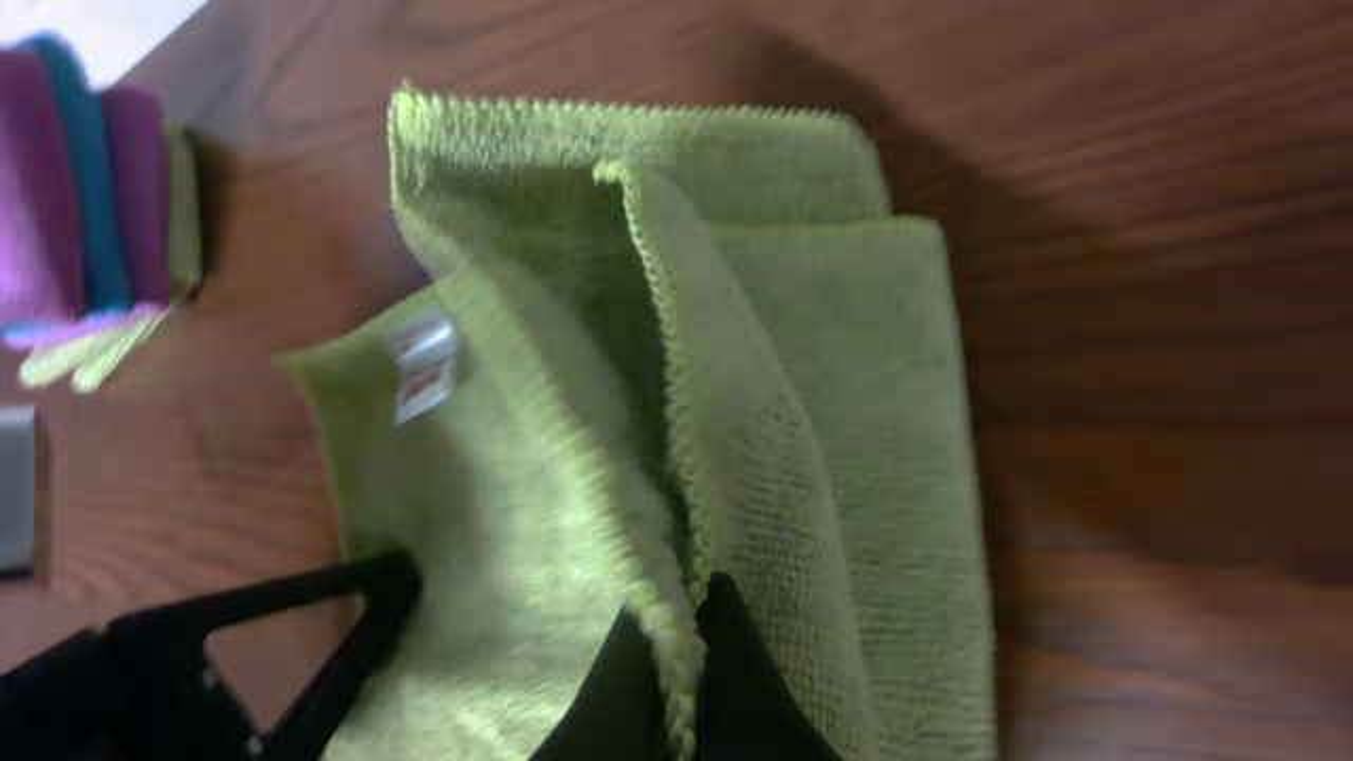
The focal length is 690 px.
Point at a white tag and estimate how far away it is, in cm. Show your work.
Position in the image: (419, 341)
Edges: (418, 313), (430, 409)
Span in the image = √((430 - 418)² + (409 - 313)²) = 97 px
True span ≈ 3.3 cm
Distance from the camera = focal length · true span / span in the image = 690 · 3.3 / 97 = 23.5 cm
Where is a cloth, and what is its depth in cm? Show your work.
Position in the image: (39, 210)
Edges: (42, 68), (42, 320)
Span in the image = 320 - 68 = 252 px
True span ≈ 11.7 cm
Distance from the camera = focal length · true span / span in the image = 690 · 11.7 / 252 = 32.0 cm
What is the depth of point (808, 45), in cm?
18.2
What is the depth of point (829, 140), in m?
0.162
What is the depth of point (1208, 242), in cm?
12.9
